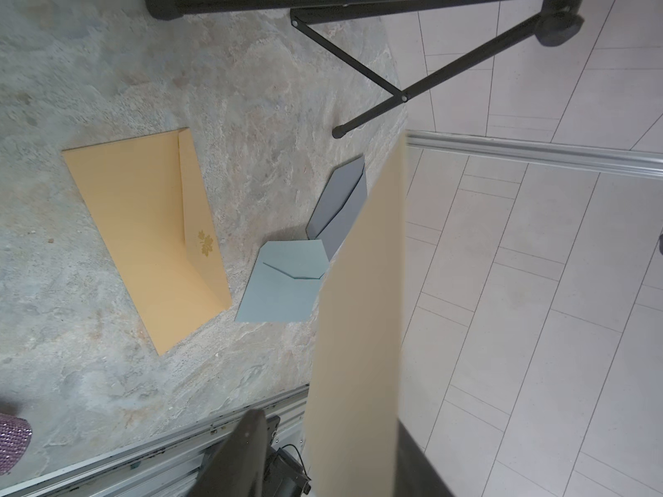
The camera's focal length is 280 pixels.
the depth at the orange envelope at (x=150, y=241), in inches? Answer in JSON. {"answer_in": 11}
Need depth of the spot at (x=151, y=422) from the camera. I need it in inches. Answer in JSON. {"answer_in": 13}
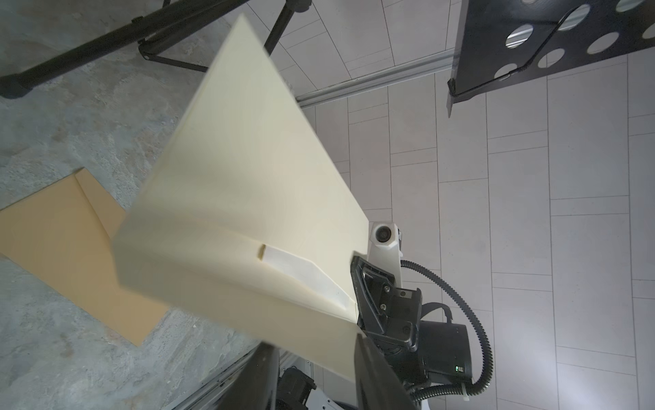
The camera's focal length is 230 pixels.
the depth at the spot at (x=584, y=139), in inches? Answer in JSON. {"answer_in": 21}
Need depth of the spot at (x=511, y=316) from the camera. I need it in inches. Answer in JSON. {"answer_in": 24}
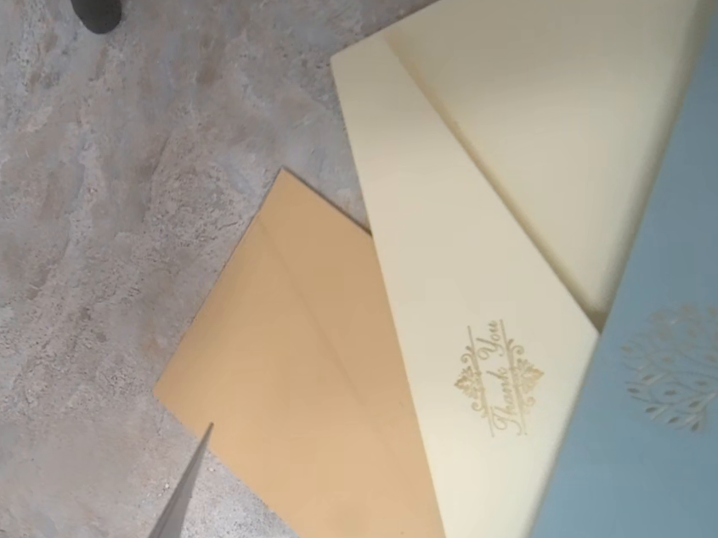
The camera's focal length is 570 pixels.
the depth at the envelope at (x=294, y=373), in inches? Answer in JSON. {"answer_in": 9}
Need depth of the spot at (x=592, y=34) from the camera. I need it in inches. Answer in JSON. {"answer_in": 8}
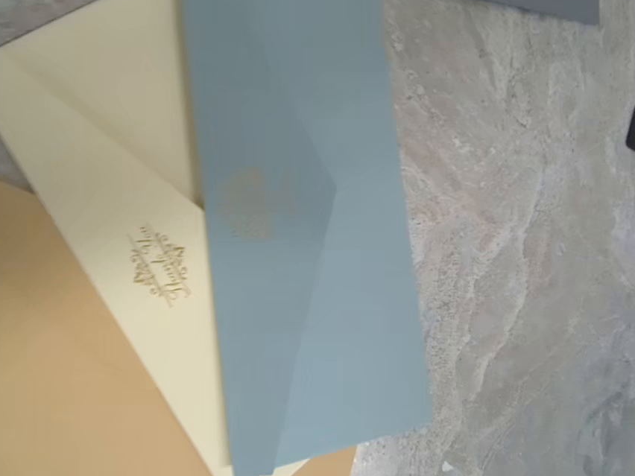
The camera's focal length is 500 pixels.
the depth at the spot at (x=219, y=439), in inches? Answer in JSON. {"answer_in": 9}
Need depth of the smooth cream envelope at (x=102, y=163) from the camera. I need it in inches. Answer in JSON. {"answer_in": 8}
